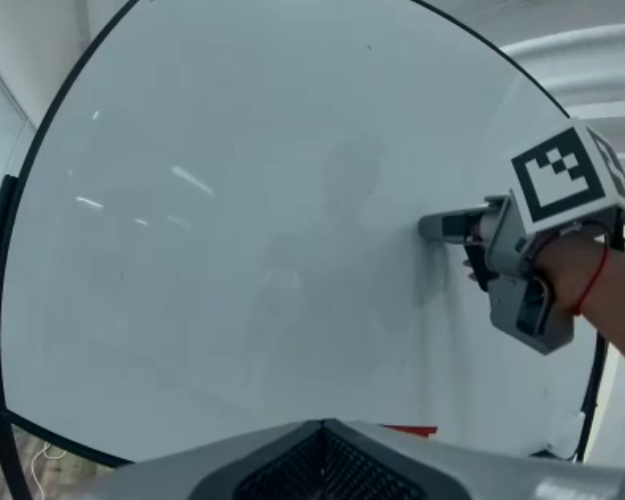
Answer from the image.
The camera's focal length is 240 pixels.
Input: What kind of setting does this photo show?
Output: It shows an indoor space with a large, glossy white panel filling most of the view.
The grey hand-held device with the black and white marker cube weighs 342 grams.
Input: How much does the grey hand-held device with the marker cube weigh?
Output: It weighs 342 grams.
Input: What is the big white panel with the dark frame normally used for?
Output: It is normally used for writing or drawing on with dry-erase markers.
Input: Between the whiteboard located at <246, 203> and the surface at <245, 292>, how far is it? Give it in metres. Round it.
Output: 0.09
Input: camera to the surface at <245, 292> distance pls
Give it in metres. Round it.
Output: 0.23
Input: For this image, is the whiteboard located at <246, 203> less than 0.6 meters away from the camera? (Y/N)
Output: Y.
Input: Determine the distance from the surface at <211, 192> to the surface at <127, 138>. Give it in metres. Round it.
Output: 0.13
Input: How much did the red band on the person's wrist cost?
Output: I can't tell the price of the red band from the photo.
